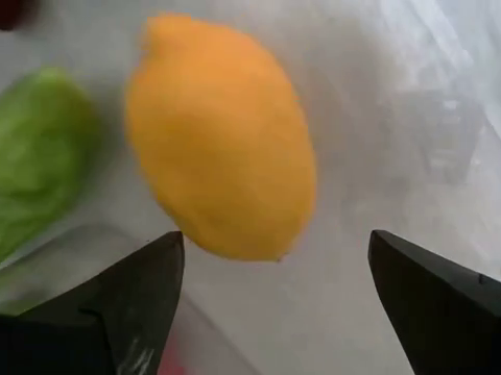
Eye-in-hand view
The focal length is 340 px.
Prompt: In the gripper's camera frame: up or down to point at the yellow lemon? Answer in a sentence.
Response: Camera frame says up.

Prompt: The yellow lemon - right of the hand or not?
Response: no

